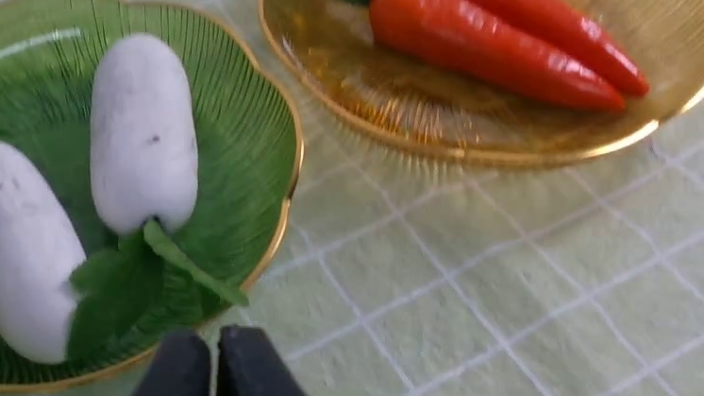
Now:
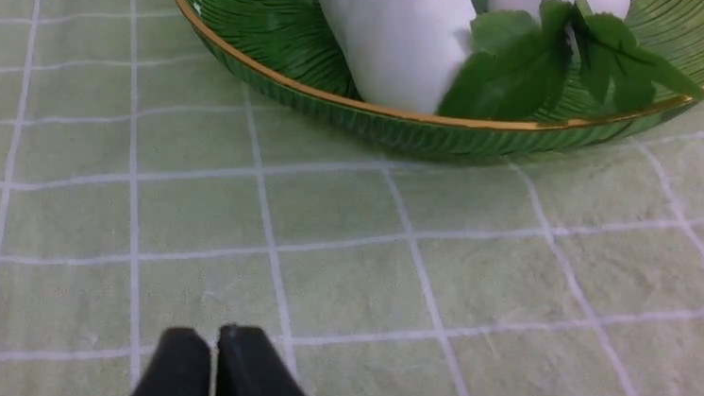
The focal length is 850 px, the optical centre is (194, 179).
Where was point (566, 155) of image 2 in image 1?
[183, 326]
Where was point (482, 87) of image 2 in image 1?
[96, 317]
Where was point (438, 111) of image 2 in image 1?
[66, 352]
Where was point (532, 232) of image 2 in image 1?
out of view
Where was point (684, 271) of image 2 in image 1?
out of view
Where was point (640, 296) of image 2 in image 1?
out of view
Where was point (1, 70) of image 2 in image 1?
out of view
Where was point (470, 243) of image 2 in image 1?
out of view
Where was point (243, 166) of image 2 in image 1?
out of view
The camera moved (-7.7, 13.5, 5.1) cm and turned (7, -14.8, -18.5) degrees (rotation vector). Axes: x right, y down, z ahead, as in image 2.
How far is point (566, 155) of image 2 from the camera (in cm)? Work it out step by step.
Same point in image 1: (183, 326)
Lens distortion: small
With the camera's turn undone = (183, 326) rotated by (-7, 14.8, 18.5) degrees = (339, 464)
Parallax in y = 464 − 155 = 309 px
Pixels from centre = 464 − 179 = 285 px
Depth = (focal length × move down − pixels from centre × move ahead) ÷ parallax = (850 × 13.5 − 285 × 5.1) ÷ 309 = (11475 − 1453.5) ÷ 309 = 10021.5 ÷ 309 = 32.4 cm
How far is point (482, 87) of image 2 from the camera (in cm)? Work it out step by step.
Same point in image 1: (96, 317)
Lens distortion: small
With the camera's turn undone = (96, 317) rotated by (-7, 14.8, 18.5) degrees = (257, 421)
Parallax in y = 421 − 87 = 334 px
Pixels from centre = 421 − 179 = 242 px
Depth = (focal length × move down − pixels from centre × move ahead) ÷ parallax = (850 × 13.5 − 242 × 5.1) ÷ 334 = (11475 − 1234.2) ÷ 334 = 10240.8 ÷ 334 = 30.7 cm
